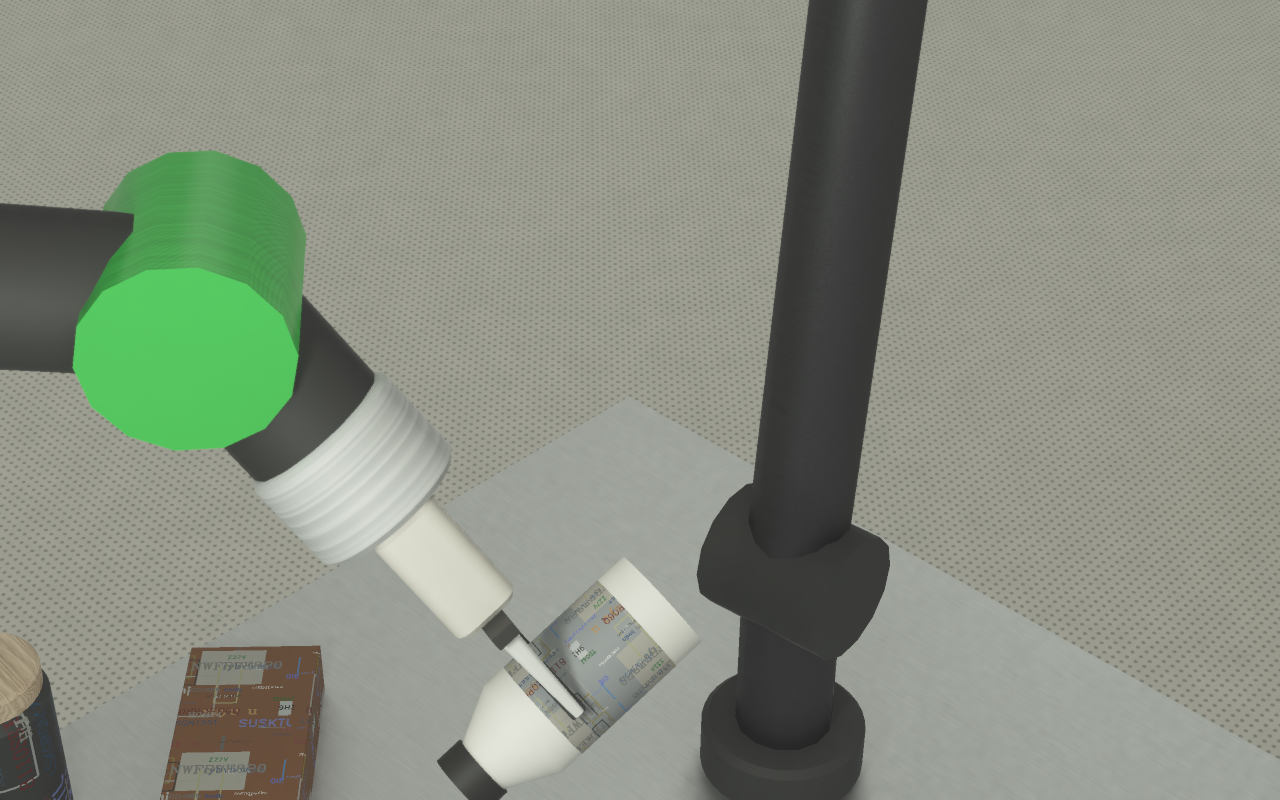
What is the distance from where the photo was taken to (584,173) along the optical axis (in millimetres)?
3626

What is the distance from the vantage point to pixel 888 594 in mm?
1343

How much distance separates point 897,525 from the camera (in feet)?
9.281

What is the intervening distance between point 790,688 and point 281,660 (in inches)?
12.03

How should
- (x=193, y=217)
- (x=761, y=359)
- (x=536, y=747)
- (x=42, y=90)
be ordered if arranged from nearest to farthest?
(x=193, y=217)
(x=536, y=747)
(x=761, y=359)
(x=42, y=90)

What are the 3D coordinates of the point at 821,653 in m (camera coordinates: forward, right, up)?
(1.110, 0.097, -0.135)

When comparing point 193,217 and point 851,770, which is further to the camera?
point 851,770

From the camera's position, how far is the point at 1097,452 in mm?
2971

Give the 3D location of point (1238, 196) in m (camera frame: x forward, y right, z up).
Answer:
(3.585, 1.028, 0.350)

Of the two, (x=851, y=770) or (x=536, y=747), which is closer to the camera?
(x=536, y=747)

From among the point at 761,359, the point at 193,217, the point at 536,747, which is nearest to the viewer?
the point at 193,217

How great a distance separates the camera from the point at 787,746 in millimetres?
1176

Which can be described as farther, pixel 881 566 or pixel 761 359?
pixel 761 359

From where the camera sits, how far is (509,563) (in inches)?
53.73

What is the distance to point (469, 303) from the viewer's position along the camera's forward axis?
327.7 centimetres

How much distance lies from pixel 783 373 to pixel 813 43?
174mm

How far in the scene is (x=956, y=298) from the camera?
10.842ft

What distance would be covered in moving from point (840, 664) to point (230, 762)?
1.233 ft

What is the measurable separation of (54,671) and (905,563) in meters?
1.518

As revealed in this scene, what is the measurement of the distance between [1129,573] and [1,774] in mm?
1942

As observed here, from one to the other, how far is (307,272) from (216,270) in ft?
8.588

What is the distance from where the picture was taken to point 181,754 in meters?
1.167

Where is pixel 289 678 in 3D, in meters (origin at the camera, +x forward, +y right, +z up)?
(1.219, -0.205, -0.163)
